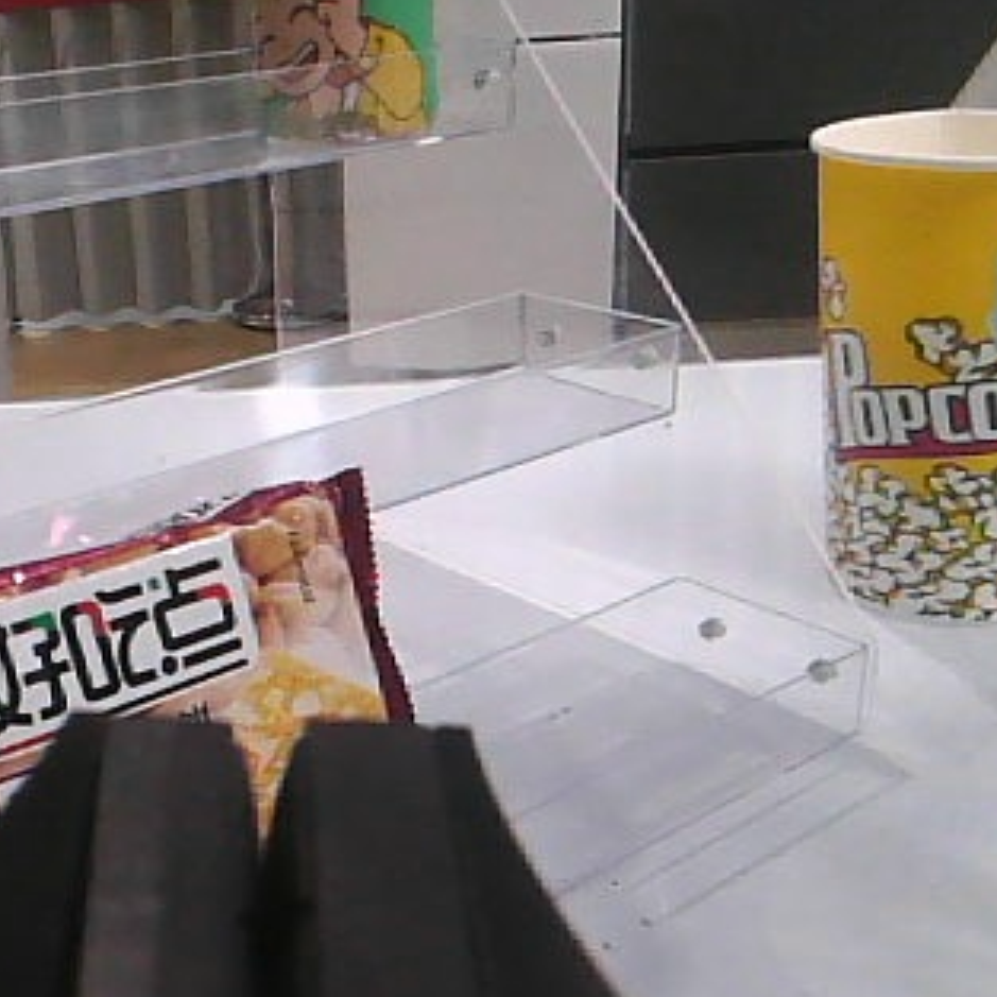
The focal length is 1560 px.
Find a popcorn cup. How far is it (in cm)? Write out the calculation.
Pixel: (950, 428)
Endpoints: (993, 113), (993, 619)
Apparent size = 619 − 113 = 506 px
Real size ≈ 19.4 cm
Distance from the camera = focal length × real size / apparent size = 1560 × 19.4 / 506 = 59.8 cm
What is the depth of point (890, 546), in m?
0.59
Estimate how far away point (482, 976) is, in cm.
8.4
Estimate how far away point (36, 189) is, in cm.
48.1
